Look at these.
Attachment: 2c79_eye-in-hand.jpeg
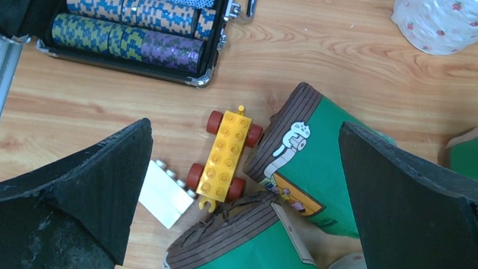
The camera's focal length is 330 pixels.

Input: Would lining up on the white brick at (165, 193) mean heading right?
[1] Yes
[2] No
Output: 2
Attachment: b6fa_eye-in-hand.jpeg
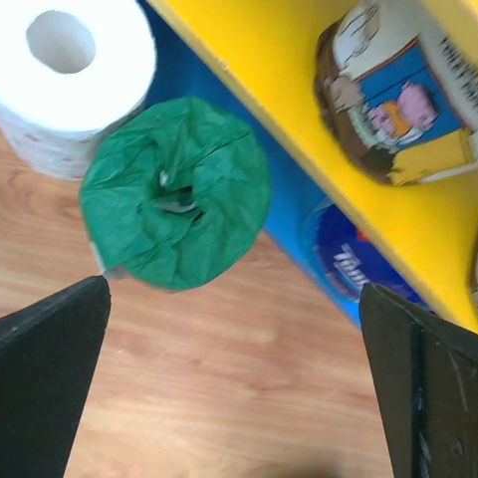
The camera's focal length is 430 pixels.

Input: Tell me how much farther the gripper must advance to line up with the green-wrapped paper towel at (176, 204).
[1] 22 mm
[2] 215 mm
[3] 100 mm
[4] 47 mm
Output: 3
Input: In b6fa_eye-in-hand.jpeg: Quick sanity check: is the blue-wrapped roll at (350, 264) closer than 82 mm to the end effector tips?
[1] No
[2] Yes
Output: 1
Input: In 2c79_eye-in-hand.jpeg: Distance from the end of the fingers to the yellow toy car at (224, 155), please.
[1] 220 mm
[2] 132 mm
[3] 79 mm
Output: 1
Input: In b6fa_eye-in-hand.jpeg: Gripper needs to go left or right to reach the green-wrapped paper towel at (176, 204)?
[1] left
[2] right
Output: 1
